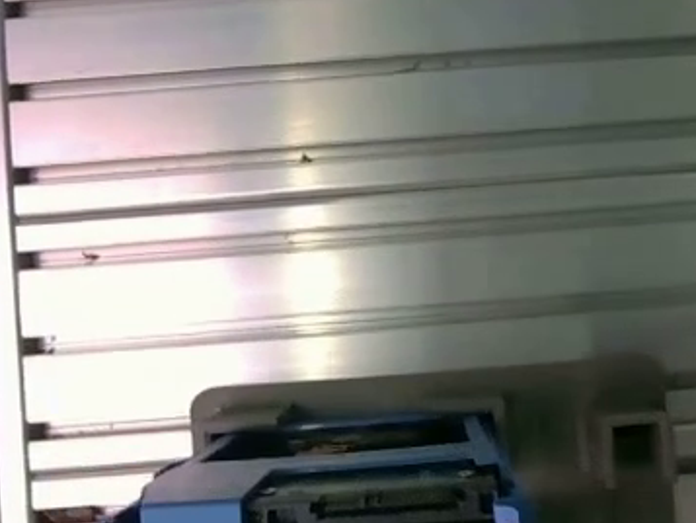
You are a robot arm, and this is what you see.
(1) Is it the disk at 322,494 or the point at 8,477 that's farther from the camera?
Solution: The point at 8,477.
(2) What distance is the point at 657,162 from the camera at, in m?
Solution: 0.353 metres.
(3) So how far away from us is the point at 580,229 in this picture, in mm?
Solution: 356 millimetres.
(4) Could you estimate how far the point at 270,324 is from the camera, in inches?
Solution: 14.6 inches.
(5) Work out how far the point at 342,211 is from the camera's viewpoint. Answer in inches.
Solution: 14.5 inches.
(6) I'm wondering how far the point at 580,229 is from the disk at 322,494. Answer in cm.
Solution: 20.1 centimetres.
